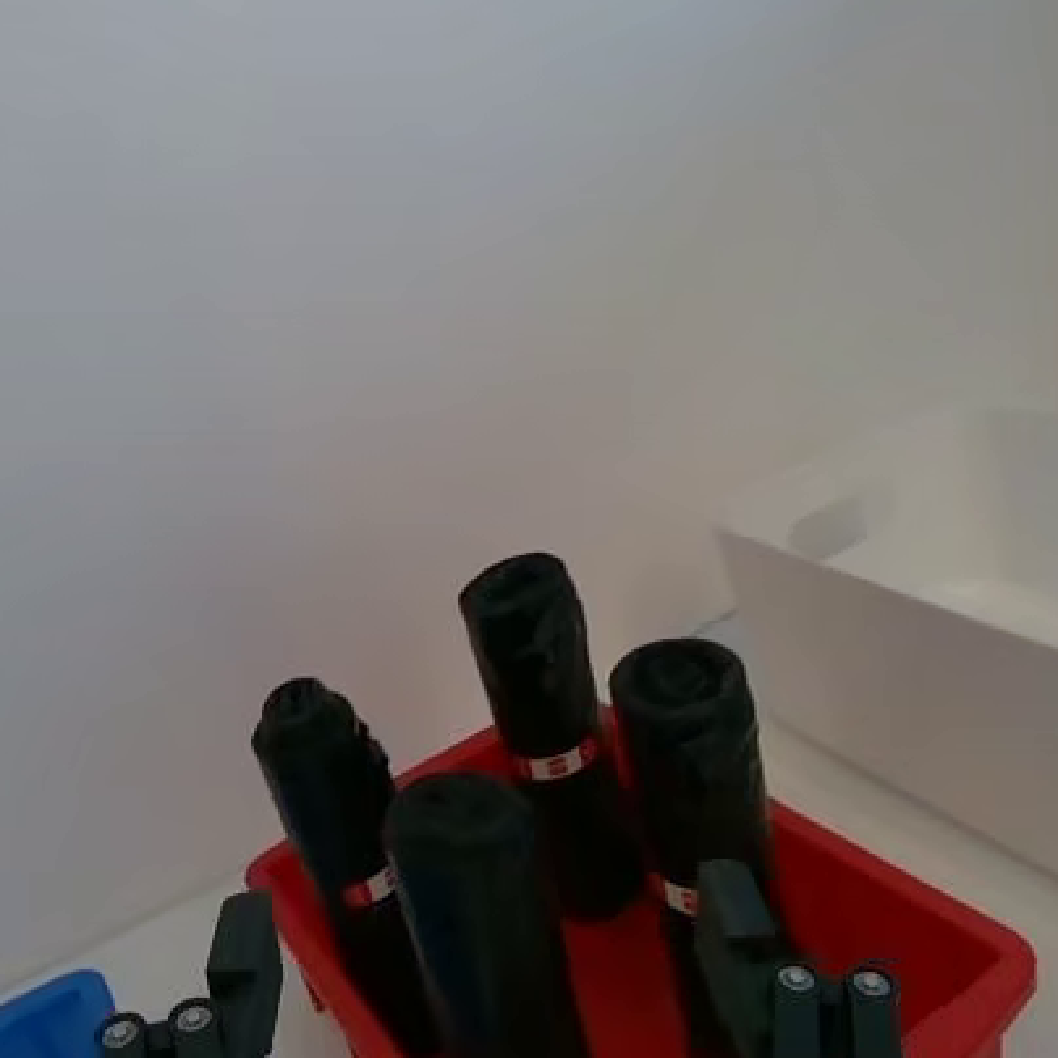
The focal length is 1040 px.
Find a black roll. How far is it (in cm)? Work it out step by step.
Pixel: (477, 899)
Endpoints: (421, 970), (558, 935)
Apparent size = √((558 − 421)² + (970 − 935)²) = 141 px
Real size ≈ 3.8 cm
Distance from the camera = focal length × real size ÷ apparent size = 1040 × 3.8 ÷ 141 = 28.0 cm
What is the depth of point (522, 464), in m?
0.560
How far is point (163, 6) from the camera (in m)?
0.422
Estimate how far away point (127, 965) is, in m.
0.498
